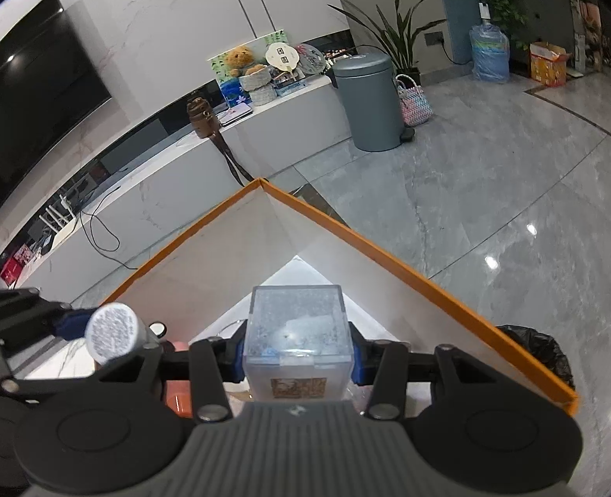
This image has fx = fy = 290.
Which has more distance from the camera: the spot at (148, 146) or the spot at (522, 261)?
the spot at (148, 146)

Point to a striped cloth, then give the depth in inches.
not found

For this image, determine the depth of the low white counter at (210, 152). Round it.
about 44 in

